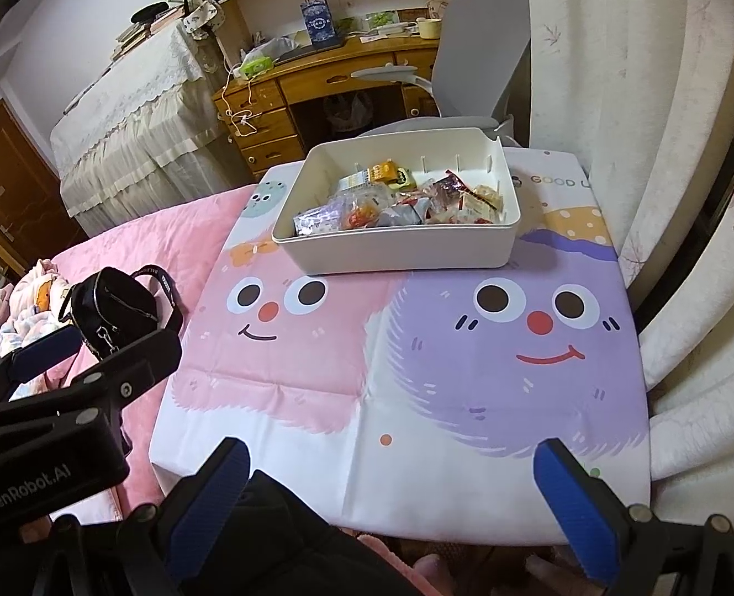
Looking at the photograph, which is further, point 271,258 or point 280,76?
point 280,76

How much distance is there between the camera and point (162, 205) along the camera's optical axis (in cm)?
165.5

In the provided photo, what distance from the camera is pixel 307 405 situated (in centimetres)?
38.2

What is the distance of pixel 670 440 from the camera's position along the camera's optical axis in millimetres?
212

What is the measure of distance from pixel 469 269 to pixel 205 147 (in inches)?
59.95

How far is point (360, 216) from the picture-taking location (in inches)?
15.39

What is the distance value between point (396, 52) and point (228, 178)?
1016mm

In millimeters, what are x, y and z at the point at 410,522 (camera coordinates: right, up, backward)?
(40, -221, -280)

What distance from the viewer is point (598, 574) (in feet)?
0.160

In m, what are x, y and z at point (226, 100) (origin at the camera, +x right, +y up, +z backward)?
(-0.641, 0.910, -1.250)

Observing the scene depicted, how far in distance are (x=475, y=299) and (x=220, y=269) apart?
43.2 cm

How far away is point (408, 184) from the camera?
0.536 metres

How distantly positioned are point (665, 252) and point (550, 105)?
0.414 m

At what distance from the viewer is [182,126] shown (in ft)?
4.182

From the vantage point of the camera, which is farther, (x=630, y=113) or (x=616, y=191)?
(x=616, y=191)

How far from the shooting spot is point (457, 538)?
259mm

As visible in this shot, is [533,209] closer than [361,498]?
No

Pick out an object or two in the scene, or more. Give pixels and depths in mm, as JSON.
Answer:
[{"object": "table cover", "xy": [445, 360], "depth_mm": 372}, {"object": "cream plastic bin", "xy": [406, 252], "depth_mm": 420}]
